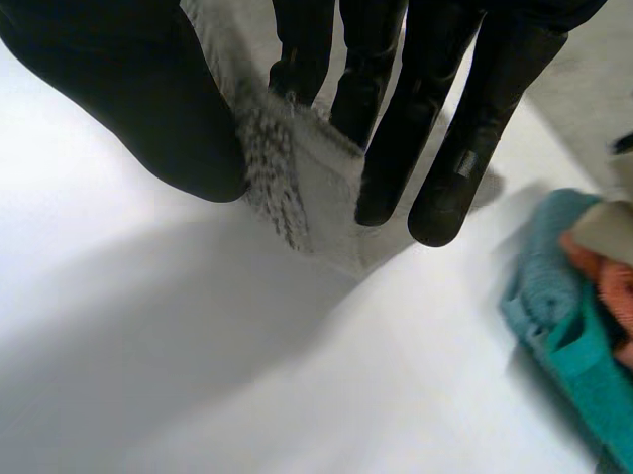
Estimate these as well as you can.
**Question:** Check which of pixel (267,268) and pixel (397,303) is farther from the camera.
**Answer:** pixel (397,303)

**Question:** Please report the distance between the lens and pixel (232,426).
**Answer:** 0.170m

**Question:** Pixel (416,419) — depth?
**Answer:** 0.218m

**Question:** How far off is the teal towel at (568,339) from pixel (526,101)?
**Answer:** 0.498m

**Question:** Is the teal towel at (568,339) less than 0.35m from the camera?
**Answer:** yes

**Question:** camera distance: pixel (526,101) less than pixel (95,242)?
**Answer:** no

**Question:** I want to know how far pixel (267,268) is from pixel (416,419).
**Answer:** 0.116m

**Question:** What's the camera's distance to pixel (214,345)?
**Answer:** 0.181m

